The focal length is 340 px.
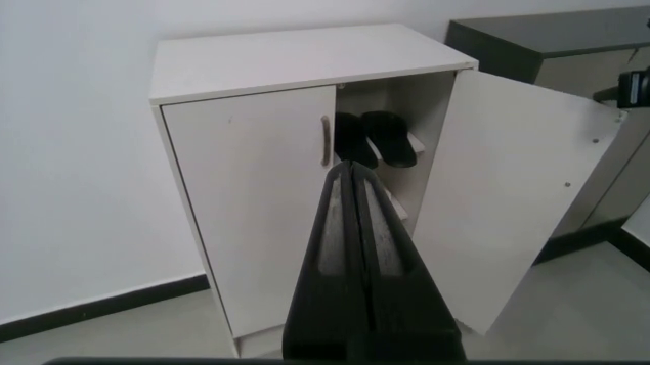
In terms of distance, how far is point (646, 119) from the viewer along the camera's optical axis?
2.986ft

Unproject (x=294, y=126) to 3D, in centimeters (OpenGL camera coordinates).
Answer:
(-4.7, 8.6, -51.3)

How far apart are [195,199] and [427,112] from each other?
48.8cm

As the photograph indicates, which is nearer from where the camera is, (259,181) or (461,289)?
(259,181)

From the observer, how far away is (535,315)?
1.108 meters

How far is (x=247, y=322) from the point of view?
0.790 metres

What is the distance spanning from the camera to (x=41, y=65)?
1.967 ft

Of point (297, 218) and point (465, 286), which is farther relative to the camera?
point (465, 286)

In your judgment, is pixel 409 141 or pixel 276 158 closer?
pixel 276 158

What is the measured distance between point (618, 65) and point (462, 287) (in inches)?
23.48

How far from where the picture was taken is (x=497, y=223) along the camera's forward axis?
69.8 centimetres

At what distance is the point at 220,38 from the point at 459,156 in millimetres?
520

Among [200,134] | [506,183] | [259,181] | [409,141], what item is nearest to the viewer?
[200,134]

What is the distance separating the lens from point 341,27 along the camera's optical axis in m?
0.732

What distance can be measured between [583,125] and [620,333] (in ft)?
3.279

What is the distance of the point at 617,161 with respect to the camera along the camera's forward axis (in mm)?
989

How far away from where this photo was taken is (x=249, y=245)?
632mm

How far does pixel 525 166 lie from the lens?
1.999 ft

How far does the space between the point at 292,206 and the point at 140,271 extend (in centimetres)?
62.5

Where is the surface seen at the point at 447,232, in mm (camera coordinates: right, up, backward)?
(286, -117, -781)

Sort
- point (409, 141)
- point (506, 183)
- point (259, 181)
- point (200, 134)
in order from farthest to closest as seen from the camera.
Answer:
1. point (409, 141)
2. point (506, 183)
3. point (259, 181)
4. point (200, 134)

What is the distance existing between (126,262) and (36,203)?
0.267 meters

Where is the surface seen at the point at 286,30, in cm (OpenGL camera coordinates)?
(-8.2, 31.8, -70.0)
